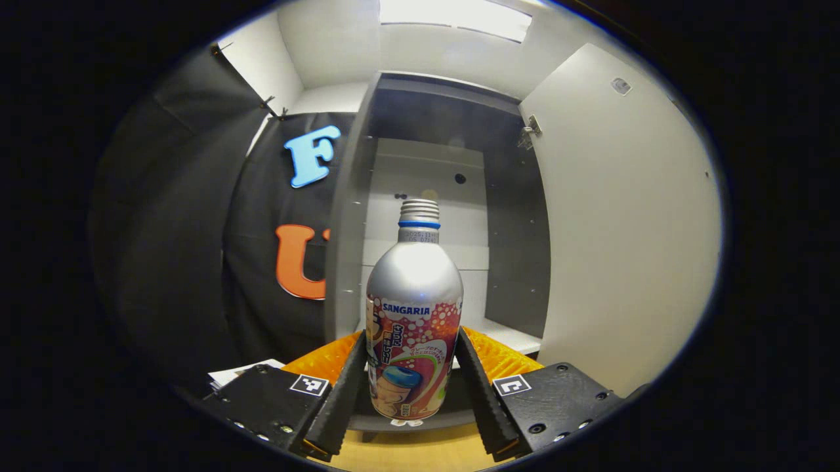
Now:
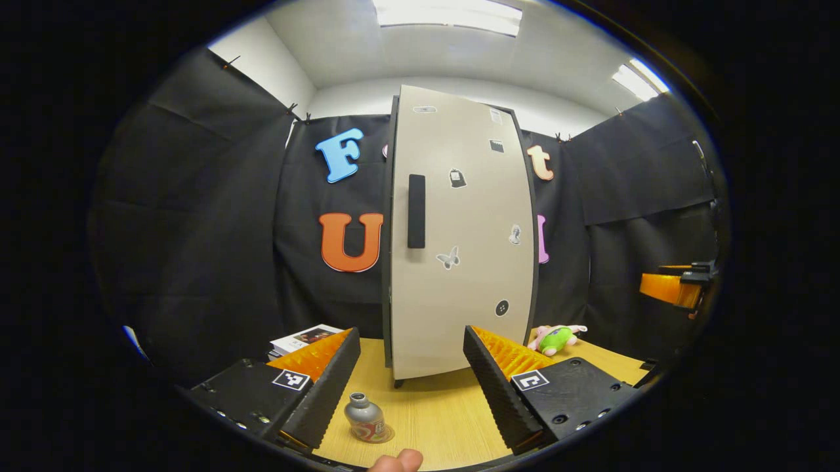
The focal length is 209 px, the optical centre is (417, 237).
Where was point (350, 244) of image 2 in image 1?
[310, 264]
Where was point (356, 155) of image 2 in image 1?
[328, 156]
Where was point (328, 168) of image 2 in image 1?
[294, 170]
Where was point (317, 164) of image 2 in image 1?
[283, 164]
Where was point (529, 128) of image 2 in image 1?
hidden
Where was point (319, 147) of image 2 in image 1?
[288, 145]
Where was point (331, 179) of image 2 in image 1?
[295, 184]
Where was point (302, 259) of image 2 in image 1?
[254, 279]
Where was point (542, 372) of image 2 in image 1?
on the gripper
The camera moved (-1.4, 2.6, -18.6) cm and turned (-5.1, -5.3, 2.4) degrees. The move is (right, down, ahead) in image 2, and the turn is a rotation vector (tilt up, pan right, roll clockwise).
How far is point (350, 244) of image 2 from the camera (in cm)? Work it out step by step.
In image 1: (310, 264)
Lens distortion: too large to triangulate
Estimated depth ≈ 84.6 cm
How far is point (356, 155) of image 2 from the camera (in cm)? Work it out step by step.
In image 1: (328, 156)
Lens distortion: too large to triangulate
Estimated depth ≈ 93.9 cm
